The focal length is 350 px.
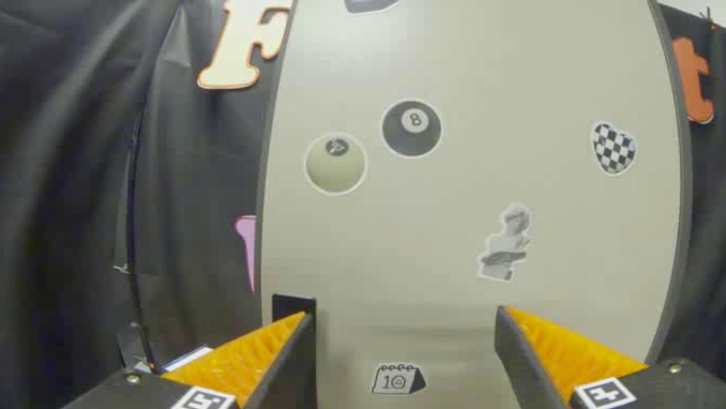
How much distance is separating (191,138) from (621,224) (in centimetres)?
80.9

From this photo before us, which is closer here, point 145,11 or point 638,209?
point 638,209

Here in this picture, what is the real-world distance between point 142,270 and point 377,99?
2.713ft

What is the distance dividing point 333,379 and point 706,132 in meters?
0.94

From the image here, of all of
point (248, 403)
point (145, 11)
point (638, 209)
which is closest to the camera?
point (248, 403)

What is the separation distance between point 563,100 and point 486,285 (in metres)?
0.14

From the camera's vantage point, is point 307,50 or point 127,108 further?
point 127,108

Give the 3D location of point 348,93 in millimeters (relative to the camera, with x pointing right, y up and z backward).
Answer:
(-10, 74, -195)

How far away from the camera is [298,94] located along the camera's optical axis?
199 millimetres

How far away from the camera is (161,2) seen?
70.4 cm

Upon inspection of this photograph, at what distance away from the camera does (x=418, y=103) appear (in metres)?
0.19

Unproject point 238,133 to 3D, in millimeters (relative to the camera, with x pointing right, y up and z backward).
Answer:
(-274, 170, -715)

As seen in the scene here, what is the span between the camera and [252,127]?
0.71 metres

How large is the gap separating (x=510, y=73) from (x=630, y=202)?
12.2cm

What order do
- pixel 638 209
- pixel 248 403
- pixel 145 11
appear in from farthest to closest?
pixel 145 11, pixel 638 209, pixel 248 403

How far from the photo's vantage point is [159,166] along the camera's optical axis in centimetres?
73.7

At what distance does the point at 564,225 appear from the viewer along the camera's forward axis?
18.0 cm

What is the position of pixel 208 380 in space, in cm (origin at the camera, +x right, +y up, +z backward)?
(-5.2, -6.6, -9.2)

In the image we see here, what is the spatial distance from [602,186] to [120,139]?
0.93 metres

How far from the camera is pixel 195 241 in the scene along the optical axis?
0.72 m

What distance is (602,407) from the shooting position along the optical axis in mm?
57

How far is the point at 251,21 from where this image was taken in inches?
28.50

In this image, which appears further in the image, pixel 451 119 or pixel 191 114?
pixel 191 114
